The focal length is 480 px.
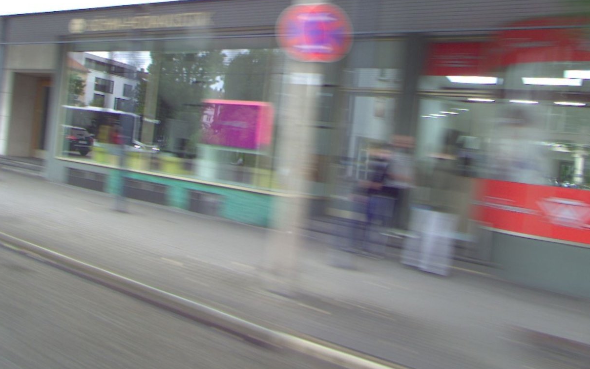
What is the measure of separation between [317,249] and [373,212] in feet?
3.40

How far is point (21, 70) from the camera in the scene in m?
13.9

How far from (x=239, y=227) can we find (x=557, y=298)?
16.5 ft

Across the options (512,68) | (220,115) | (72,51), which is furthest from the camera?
(72,51)

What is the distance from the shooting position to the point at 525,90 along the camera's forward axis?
30.6ft

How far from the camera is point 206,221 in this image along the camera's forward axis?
8956mm

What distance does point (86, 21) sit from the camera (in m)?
10.1

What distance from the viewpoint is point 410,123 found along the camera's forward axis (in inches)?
334

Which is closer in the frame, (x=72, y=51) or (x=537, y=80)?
(x=537, y=80)

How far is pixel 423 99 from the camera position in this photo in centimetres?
860

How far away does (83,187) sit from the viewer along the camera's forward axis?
37.5 ft

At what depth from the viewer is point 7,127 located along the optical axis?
1428 centimetres

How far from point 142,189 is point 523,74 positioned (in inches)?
307

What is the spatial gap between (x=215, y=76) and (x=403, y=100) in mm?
4347

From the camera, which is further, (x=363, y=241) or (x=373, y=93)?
(x=373, y=93)

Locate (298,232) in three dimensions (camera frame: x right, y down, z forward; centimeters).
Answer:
(4, 83, 870)

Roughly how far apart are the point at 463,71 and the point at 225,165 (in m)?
5.47

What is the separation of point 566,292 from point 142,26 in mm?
7775

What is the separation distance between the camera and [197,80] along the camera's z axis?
13.1m

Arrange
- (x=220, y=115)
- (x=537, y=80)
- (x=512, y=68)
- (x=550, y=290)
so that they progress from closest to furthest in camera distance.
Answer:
(x=550, y=290)
(x=512, y=68)
(x=537, y=80)
(x=220, y=115)

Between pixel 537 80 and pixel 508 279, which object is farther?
pixel 537 80

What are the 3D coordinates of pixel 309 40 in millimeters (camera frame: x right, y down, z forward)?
(142, -1438, 4957)

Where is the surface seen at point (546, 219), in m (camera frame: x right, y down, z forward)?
(3.48, 0.46, 6.91)
